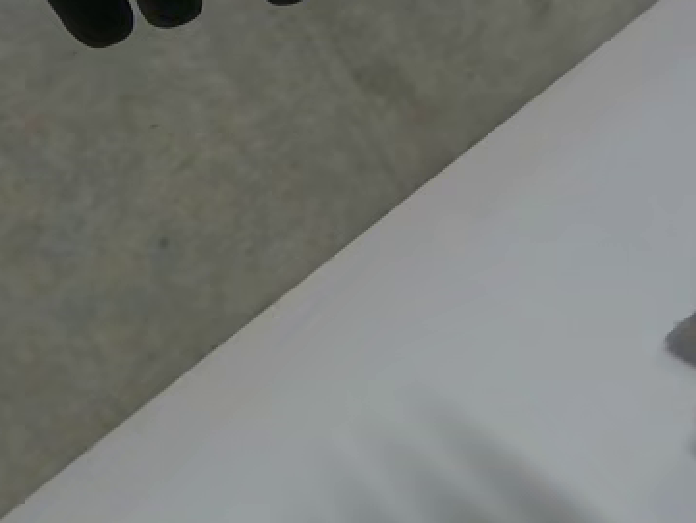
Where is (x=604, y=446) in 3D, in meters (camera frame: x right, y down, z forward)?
(0.100, 0.072, 0.291)

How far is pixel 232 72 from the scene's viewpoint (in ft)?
2.105

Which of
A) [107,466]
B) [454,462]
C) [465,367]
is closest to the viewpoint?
[454,462]

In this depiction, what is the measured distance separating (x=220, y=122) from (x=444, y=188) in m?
0.200

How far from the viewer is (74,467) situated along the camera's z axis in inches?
25.00

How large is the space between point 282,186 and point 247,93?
85 mm

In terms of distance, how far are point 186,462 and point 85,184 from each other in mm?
246

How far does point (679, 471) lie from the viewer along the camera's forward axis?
0.850ft

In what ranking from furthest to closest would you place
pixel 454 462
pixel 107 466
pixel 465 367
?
pixel 107 466 > pixel 465 367 > pixel 454 462

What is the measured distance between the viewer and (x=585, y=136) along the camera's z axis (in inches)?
22.41

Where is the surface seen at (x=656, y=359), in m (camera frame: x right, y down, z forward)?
(0.130, 0.042, 0.313)

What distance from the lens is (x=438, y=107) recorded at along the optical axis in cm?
70.6

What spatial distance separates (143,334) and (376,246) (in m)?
0.211

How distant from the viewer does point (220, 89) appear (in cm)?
64.0

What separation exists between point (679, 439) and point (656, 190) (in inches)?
8.05

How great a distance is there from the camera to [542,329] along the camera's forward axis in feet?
1.260

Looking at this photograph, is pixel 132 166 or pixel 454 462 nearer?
pixel 454 462

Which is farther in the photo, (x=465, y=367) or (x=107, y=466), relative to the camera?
(x=107, y=466)

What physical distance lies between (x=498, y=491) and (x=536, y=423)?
1.46 inches

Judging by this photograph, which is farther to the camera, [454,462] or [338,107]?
[338,107]

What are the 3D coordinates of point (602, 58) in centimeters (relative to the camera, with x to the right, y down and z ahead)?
(24.3, -19.4, 70.2)

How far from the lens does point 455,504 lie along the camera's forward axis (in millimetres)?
316

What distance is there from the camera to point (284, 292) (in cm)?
68.5
